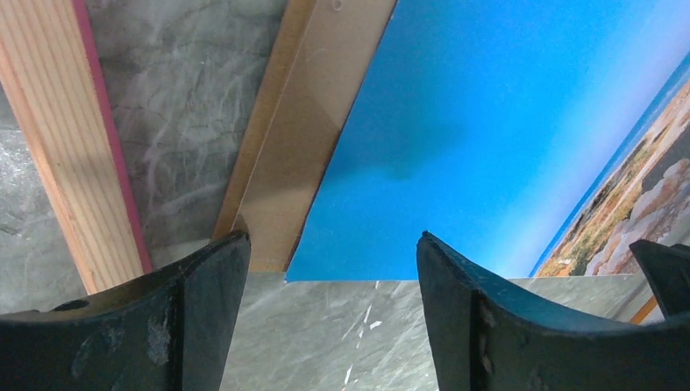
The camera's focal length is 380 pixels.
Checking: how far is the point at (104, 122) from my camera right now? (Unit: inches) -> ~4.2 inches
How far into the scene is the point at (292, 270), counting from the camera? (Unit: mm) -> ~173 millimeters
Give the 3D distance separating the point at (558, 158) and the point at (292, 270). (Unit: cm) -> ~16.2 centimeters
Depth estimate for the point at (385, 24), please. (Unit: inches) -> ~5.0 inches
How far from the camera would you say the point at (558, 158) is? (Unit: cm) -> ~21.5 centimeters
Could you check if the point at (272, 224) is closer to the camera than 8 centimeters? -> no
